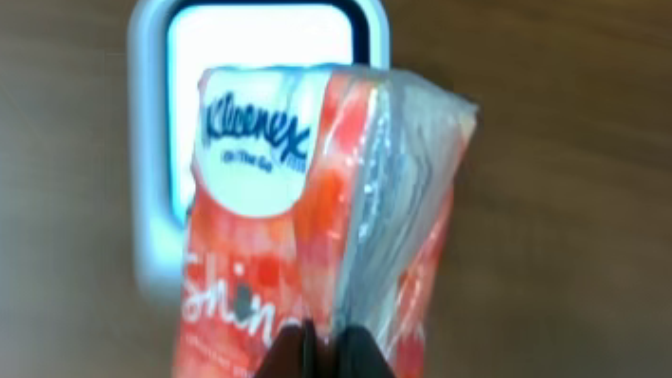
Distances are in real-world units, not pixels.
* **distance from the spot at (448, 19) to the spot at (424, 48):** 0.02 m
* **depth to the spot at (224, 16):** 0.20 m
* **deeper of the spot at (226, 268) and the spot at (424, 48):** the spot at (424, 48)
* **measured distance the spot at (224, 16) to the spot at (215, 323):** 0.12 m
* **how much farther the spot at (534, 113) is than the spot at (373, 33):** 0.09 m
* **depth at the spot at (448, 19):** 0.30 m
